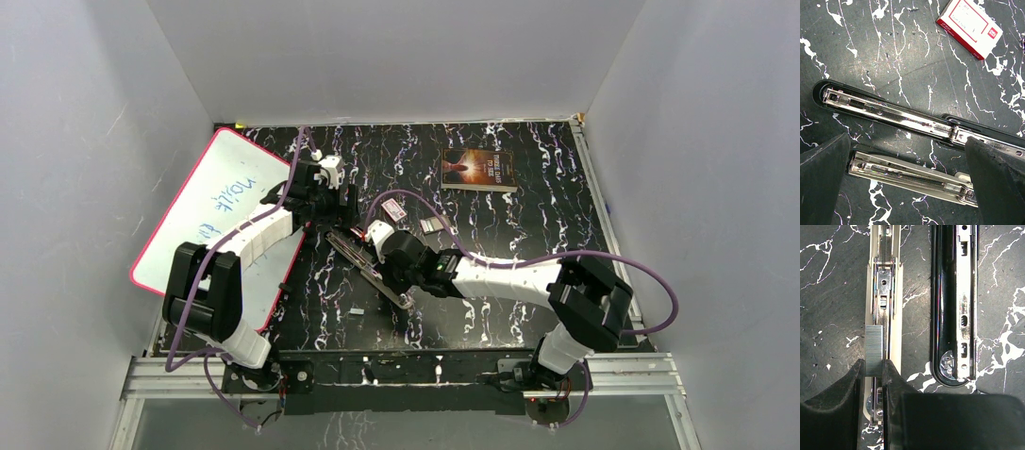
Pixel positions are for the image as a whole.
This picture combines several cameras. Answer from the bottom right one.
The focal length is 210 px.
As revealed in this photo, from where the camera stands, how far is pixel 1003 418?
3.4 centimetres

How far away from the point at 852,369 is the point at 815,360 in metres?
0.098

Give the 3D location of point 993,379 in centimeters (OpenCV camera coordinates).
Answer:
(7.7, 4.0, 21.1)

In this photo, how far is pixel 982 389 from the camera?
21.1cm

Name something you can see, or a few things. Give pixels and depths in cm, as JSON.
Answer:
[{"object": "staples", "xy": [874, 344], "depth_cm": 14.9}, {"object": "stapler", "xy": [885, 293], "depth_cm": 16.7}]

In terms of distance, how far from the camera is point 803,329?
0.622 feet

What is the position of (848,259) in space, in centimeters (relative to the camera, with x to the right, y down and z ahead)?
(-5.9, -7.1, 18.6)

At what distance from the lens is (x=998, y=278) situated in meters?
0.200

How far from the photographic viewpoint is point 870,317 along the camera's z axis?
182 millimetres

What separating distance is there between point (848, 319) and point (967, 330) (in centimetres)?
10.6

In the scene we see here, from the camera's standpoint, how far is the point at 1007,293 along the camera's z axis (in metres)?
0.202

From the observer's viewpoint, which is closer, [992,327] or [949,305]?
[949,305]

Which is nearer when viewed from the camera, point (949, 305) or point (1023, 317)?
point (949, 305)

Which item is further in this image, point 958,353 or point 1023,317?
point 1023,317

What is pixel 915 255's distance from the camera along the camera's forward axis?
191 mm

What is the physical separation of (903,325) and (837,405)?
0.450 feet

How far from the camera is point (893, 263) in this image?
167 mm

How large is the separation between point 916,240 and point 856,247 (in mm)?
54
